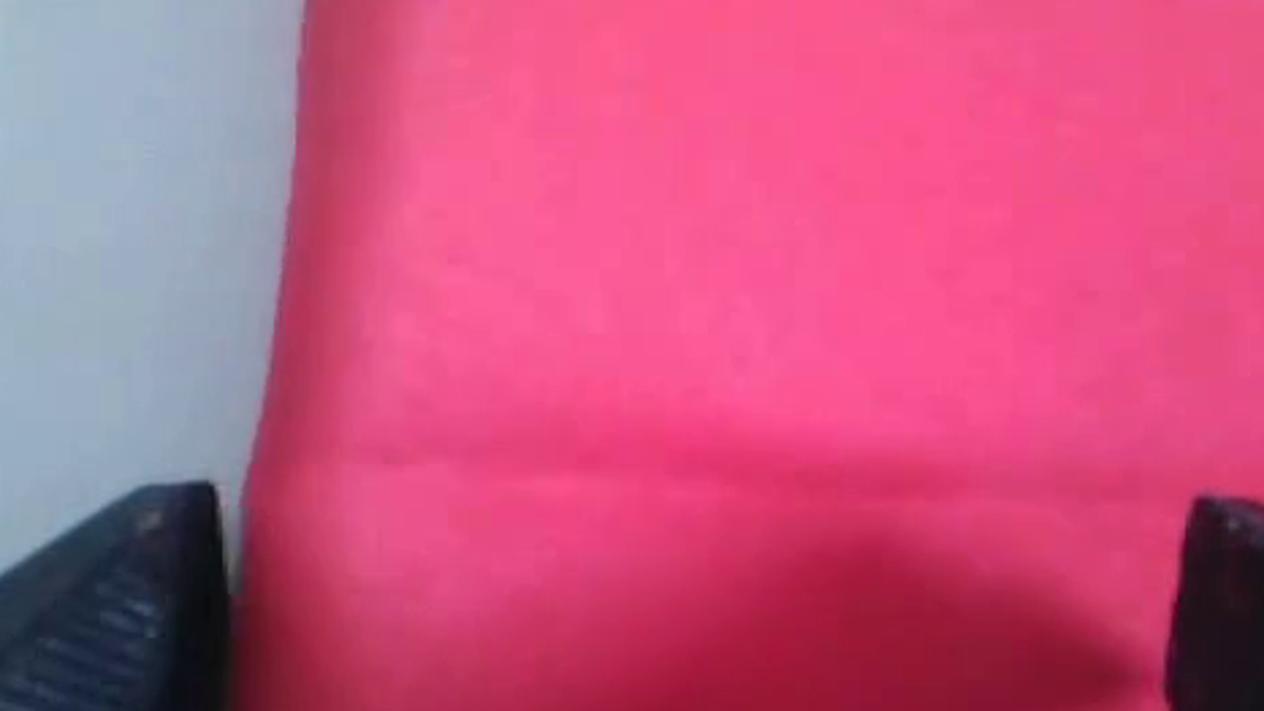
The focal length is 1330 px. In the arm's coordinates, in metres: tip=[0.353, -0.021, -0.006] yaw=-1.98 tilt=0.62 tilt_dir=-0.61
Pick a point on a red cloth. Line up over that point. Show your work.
Red cloth: at (926, 47)
Going straight down, the gripper lands at: (721, 587)
Gap right in the picture ≈ 0.023 m
Gap up in the picture ≈ 0.056 m
Picture right, in the arm's axes = (cos(yaw), sin(yaw)) = (cos(-1.98), sin(-1.98)) = (-0.398, -0.917)
Picture up, in the arm's axes = (-sin(yaw), cos(yaw)) = (0.917, -0.398)
Move = gap right · picture right + gap up · picture up = 0.023 · (-0.398, -0.917) + 0.056 · (0.917, -0.398) = (0.042, -0.043) m
New position = tip + move = (0.353, -0.021) + (0.042, -0.043) = (0.395, -0.064) m
Distance to move = √(0.042² + (-0.043)²) = 0.060 m
Lined up already (within 0.02 m)? 0.060 ≥ 0.02, so no
